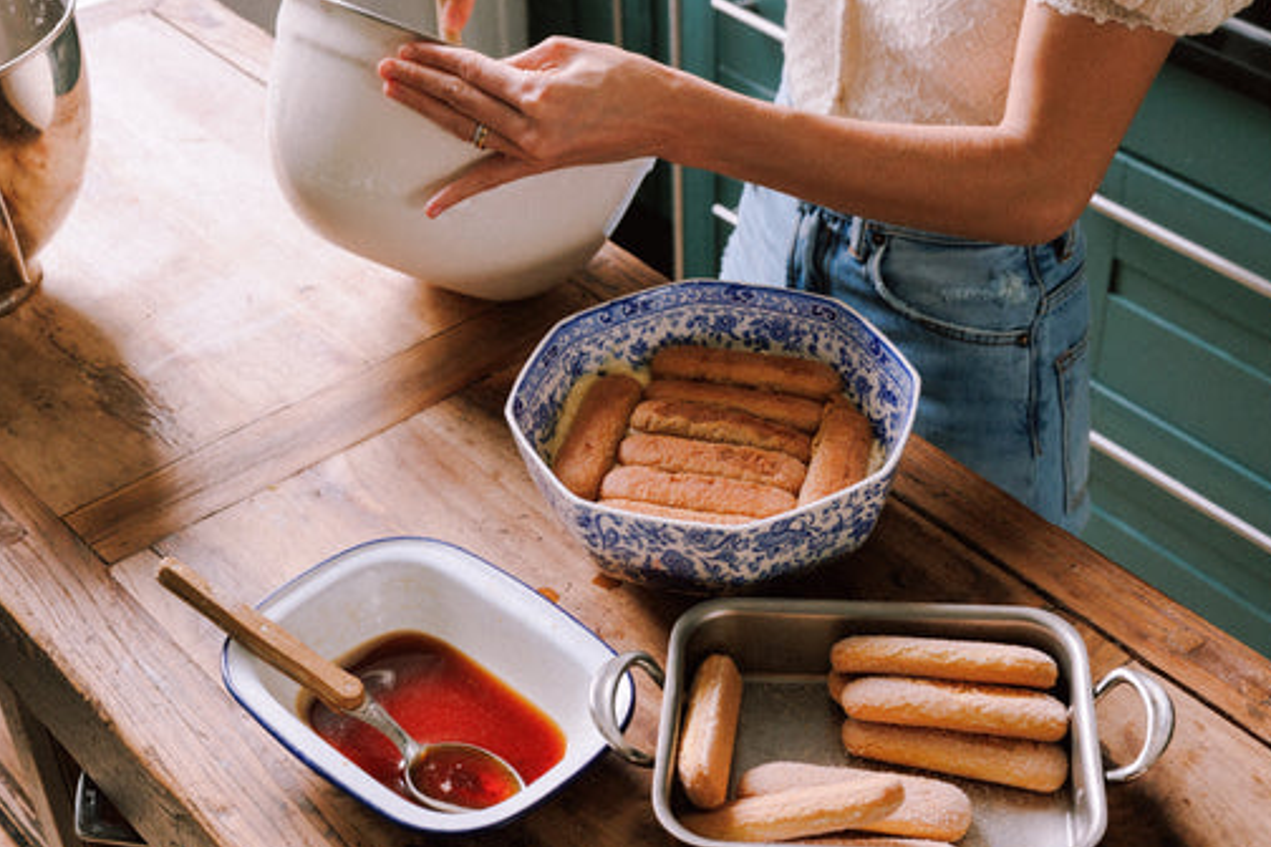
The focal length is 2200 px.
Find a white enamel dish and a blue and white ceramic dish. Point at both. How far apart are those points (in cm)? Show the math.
White enamel dish: pixel (450, 618), depth ~ 116.8 cm
Blue and white ceramic dish: pixel (732, 331), depth ~ 126.5 cm
Offset in the image plane ~ 21.8 cm
Depth offset = 126.5 - 116.8 = 9.7 cm
Distance = sqrt(offset in the image plane**2 + depth offset**2) = sqrt(21.8**2 + 9.7**2) = 23.9 cm
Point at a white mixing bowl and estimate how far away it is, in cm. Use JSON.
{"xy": [409, 162], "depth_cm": 120.5}
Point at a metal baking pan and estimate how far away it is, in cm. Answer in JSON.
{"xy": [805, 729], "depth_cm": 110.8}
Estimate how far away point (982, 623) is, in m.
1.098
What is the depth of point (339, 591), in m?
1.151
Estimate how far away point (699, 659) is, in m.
1.112
